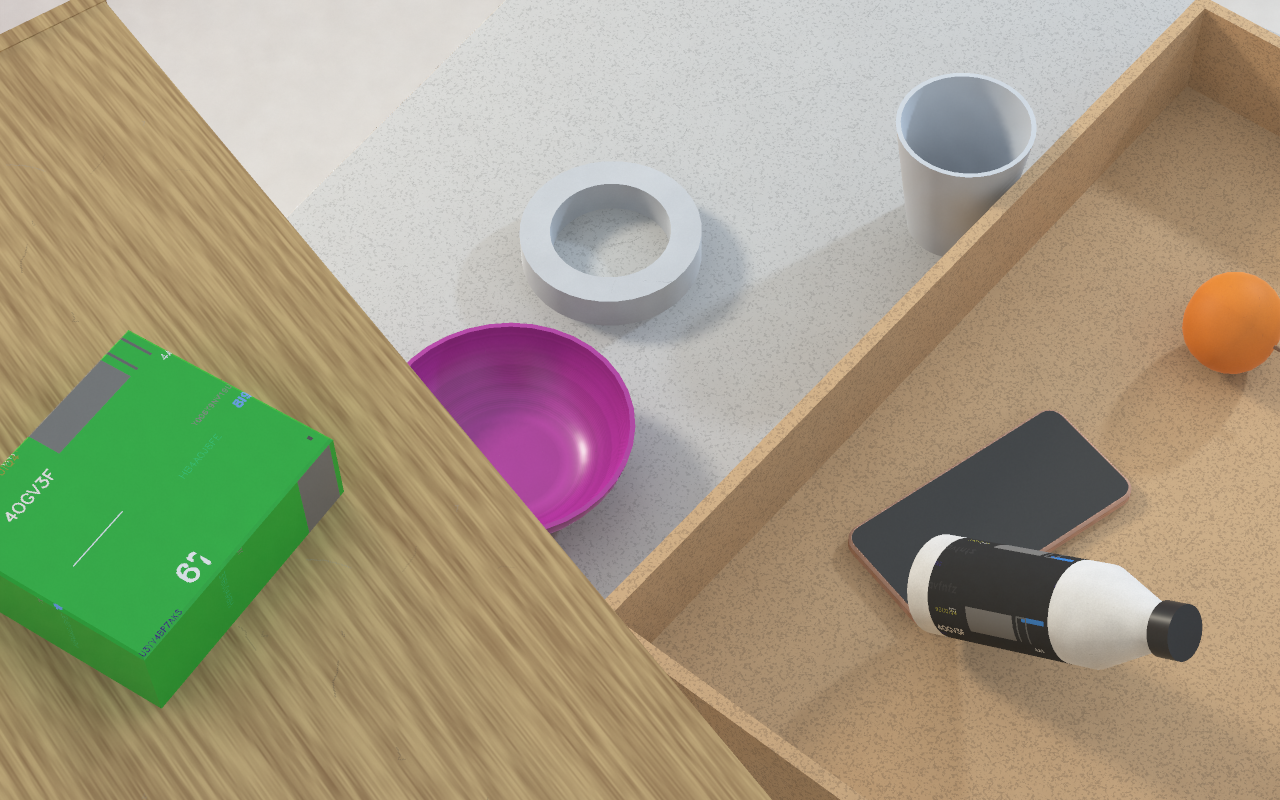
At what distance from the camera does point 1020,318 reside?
5.057ft

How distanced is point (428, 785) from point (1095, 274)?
99.0 centimetres

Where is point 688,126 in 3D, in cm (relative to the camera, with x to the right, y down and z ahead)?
(3.2, -18.0, 164.4)

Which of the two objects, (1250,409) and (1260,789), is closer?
(1260,789)

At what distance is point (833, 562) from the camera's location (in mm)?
1441

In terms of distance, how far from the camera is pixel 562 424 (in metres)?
1.499

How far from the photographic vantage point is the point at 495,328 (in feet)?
4.907

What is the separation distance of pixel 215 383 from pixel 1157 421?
909 mm

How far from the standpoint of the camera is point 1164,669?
139.5 centimetres

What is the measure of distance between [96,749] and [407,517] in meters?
0.106

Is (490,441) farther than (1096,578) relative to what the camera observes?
Yes

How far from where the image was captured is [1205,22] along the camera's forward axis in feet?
5.254

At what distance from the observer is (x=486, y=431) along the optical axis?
58.99 inches

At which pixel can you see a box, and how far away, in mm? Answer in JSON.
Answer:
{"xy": [154, 514], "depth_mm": 667}

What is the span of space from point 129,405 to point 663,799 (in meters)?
0.184

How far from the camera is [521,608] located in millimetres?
679

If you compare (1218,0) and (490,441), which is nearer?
(490,441)

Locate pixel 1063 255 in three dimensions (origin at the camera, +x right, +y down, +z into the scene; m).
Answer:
(0.266, -0.091, 1.570)
